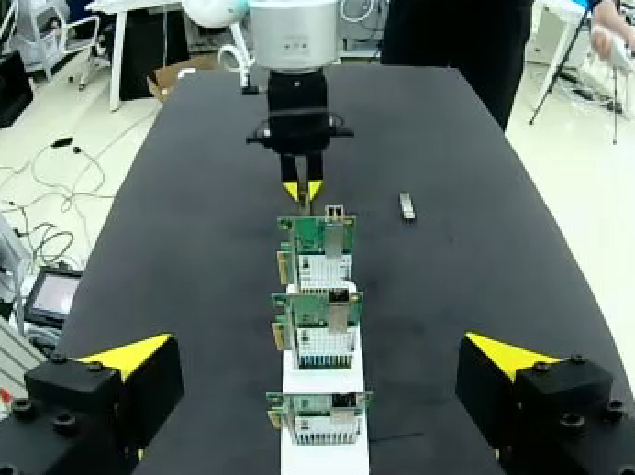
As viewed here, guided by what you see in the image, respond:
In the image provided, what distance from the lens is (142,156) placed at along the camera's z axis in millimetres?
638

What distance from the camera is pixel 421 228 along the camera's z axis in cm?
50.3

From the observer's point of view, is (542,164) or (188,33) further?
(188,33)

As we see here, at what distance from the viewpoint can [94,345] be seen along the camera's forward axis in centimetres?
39.9

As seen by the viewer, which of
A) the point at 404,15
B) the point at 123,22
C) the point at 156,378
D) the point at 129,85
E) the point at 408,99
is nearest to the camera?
the point at 156,378

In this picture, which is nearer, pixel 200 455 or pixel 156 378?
pixel 156 378

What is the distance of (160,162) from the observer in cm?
62.5

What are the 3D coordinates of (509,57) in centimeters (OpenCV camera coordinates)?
(52.9, -49.0, 89.4)

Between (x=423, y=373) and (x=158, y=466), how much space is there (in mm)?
284

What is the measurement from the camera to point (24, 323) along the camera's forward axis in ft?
2.753

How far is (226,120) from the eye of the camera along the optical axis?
0.698 m

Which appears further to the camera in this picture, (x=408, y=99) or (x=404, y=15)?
(x=404, y=15)

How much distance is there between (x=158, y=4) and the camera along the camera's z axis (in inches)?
75.56

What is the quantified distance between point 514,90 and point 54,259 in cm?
188.0

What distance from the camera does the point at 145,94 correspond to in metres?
2.328

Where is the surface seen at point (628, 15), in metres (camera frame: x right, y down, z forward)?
(2.316, -1.605, 1.821)

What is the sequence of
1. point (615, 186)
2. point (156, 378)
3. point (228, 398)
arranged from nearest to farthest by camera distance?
point (156, 378) → point (228, 398) → point (615, 186)

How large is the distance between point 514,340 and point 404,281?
149 mm

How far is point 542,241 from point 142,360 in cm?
52.4

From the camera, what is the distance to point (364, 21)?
234.4 centimetres

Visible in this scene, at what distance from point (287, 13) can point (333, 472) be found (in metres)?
0.434

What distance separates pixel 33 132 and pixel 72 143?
53.0 cm

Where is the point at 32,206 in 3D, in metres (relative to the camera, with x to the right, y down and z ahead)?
(-1.528, -0.132, 1.663)
